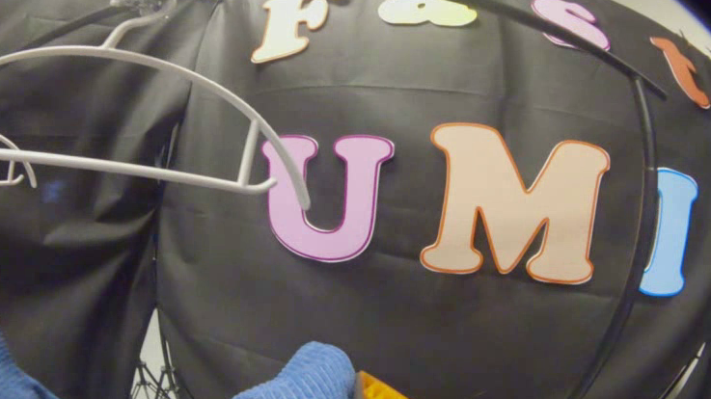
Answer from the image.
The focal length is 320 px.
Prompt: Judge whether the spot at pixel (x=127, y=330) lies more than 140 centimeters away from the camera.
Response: No

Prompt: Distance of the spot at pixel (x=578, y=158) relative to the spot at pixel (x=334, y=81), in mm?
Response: 532 millimeters

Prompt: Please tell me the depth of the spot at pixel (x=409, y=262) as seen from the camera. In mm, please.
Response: 569 millimeters

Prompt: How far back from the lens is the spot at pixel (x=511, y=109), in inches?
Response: 20.5 inches

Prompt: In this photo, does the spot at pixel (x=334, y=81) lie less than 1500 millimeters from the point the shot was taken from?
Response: Yes

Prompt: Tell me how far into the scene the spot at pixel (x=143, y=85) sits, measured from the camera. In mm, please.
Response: 664 millimeters

